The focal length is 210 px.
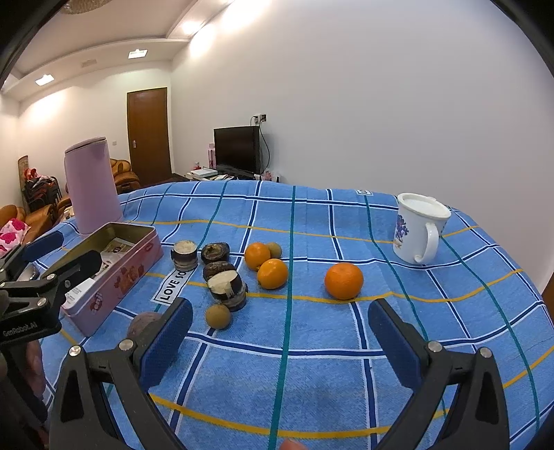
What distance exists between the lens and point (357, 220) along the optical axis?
0.394m

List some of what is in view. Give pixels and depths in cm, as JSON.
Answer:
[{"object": "small brown round fruit", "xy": [218, 316], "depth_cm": 19.8}, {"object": "desk", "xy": [312, 363], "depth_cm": 16.6}, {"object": "single orange", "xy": [343, 280], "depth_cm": 23.3}]

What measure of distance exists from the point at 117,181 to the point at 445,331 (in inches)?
150.50

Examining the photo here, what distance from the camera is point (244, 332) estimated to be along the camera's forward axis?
19.9 cm

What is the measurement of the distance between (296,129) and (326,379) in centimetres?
167.5

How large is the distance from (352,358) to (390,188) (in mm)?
1235

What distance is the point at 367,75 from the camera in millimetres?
951

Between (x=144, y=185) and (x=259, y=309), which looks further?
(x=144, y=185)

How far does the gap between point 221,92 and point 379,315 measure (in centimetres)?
272.3

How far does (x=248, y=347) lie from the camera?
0.600 ft

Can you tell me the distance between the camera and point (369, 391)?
135 mm

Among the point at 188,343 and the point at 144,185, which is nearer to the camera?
the point at 188,343

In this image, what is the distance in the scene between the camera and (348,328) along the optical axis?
0.200 meters

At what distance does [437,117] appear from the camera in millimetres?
770

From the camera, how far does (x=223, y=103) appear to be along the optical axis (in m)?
2.066

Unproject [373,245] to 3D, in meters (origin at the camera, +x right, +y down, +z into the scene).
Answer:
(0.166, 0.013, 0.351)

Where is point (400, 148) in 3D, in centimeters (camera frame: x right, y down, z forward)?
(70.5, -52.4, 101.4)

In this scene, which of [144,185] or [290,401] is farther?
[144,185]
